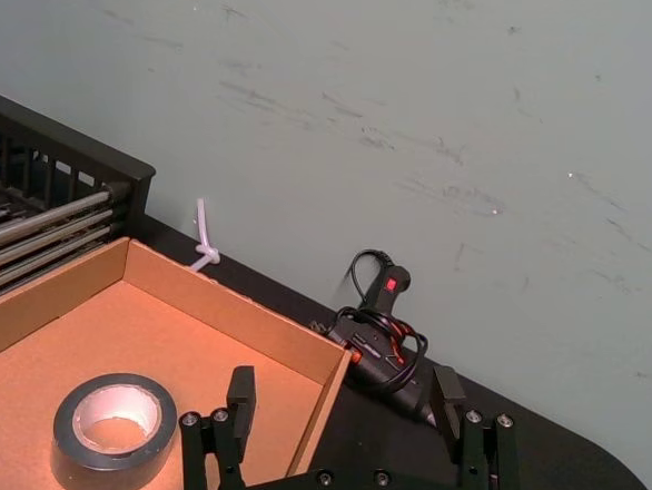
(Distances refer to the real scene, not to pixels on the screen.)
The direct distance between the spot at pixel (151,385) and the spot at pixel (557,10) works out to 0.37 m.
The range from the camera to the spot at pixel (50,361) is 0.27 m.
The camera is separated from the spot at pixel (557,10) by 0.31 m.
